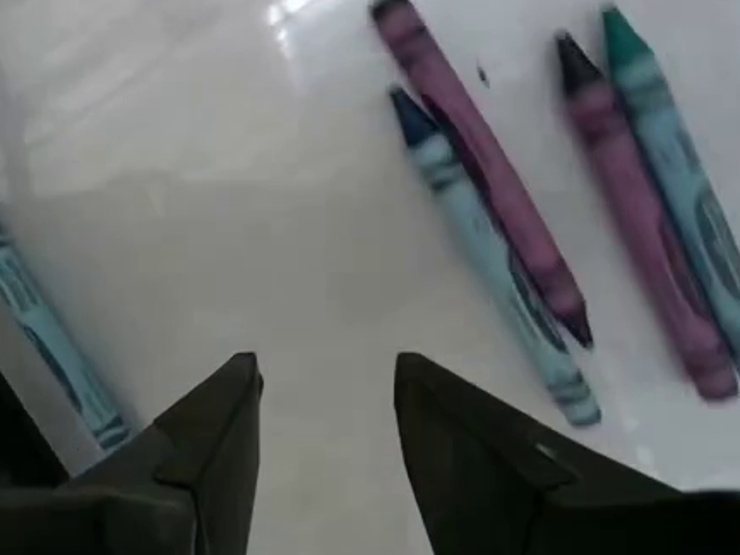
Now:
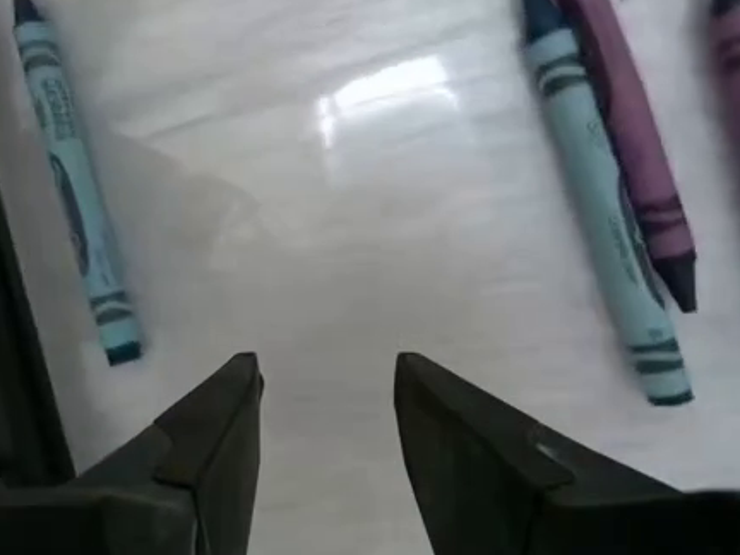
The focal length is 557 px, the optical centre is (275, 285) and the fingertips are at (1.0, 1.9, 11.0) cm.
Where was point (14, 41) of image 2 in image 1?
out of view
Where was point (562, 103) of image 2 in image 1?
[450, 200]
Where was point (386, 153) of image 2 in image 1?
[308, 257]
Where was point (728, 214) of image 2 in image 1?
[610, 263]
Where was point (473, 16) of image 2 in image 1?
[359, 130]
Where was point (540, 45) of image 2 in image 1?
[420, 151]
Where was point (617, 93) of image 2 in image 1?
[495, 185]
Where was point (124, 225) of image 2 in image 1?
[100, 356]
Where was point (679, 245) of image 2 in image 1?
[570, 298]
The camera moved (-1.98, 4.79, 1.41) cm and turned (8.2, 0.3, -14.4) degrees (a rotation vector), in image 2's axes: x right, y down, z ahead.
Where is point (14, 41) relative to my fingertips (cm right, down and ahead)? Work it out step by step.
Match in image 1: out of view, so can't triangulate
Depth by eye ~ 15.9 cm
Right of the camera = (x - centre x) * depth / focal length = (14 - 275) * 15.9 / 557 = -7.5 cm
Down from the camera = (y - centre y) * depth / focal length = (41 - 285) * 15.9 / 557 = -7.0 cm
From the fingertips = (right, down, depth) - fingertips = (-7.5, -7.0, 15.9) - (1.0, 1.9, 11.0) = (-8.5, -8.9, 4.9) cm
Between the fingers? no
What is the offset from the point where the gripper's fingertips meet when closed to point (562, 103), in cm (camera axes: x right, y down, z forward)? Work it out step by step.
Match in image 1: (450, 200)
Lens distortion: small
Without the rotation = (450, 200) rotated by (-8.2, -0.3, 14.4) degrees = (451, 325)
Shift in y = 325 - 103 = 222 px
Pixels from centre = 325 - 285 = 40 px
Depth = (focal length * move down - pixels from centre * move ahead) / shift = (557 * 4.79 - 40 * 1.41) / 222 = (2668.03 - 56.4) / 222 = 2611.63 / 222 = 11.8 cm
Right of the camera = (x - centre x) * depth / focal length = (562 - 275) * 11.8 / 557 = 6.1 cm
Down from the camera = (y - centre y) * depth / focal length = (103 - 285) * 11.8 / 557 = -3.9 cm
From the fingertips = (right, down, depth) - fingertips = (6.1, -3.9, 11.8) - (1.0, 1.9, 11.0) = (5.1, -5.8, 0.8) cm
Between the fingers? no
